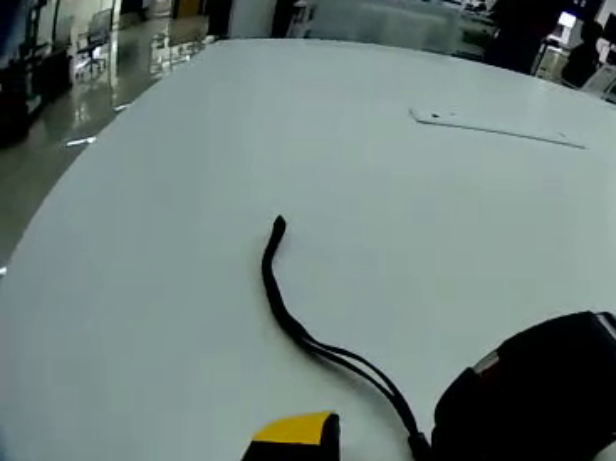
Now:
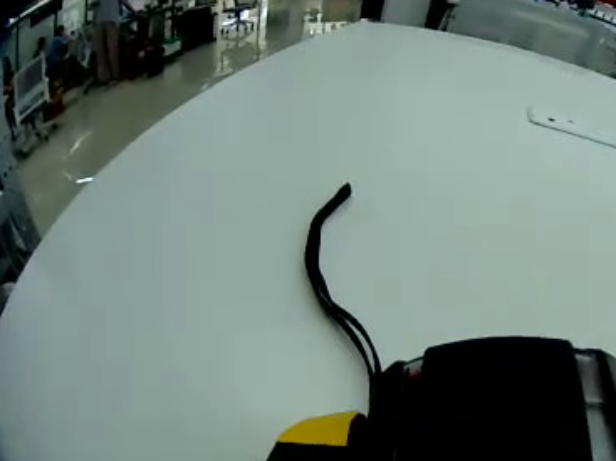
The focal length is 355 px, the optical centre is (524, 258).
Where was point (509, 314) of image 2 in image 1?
[473, 306]
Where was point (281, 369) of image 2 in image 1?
hidden
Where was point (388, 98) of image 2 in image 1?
[277, 119]
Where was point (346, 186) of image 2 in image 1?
[279, 220]
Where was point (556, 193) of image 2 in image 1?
[465, 187]
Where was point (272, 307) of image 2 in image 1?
[261, 366]
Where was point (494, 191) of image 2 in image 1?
[412, 197]
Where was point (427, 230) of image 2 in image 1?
[370, 248]
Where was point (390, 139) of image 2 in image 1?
[297, 164]
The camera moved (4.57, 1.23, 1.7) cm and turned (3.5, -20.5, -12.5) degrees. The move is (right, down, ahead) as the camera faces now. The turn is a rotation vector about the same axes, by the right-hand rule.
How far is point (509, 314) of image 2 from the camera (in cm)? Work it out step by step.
Same point in image 1: (473, 306)
Lens distortion: small
Without the rotation = (473, 306) rotated by (-3.5, 20.5, 12.5) degrees = (589, 330)
Disparity in x = 589 − 509 = 80 px
Pixels from centre = 589 − 524 = 65 px
Depth = (focal length × move right − pixels from centre × move ahead) / disparity = (355 × 4.57 − 65 × 1.7) / 80 = (1622.35 − 110.5) / 80 = 1511.85 / 80 = 18.9 cm
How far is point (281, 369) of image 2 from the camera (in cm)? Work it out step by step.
Same point in image 1: hidden, so can't triangulate
Estimated depth ≈ 12.6 cm
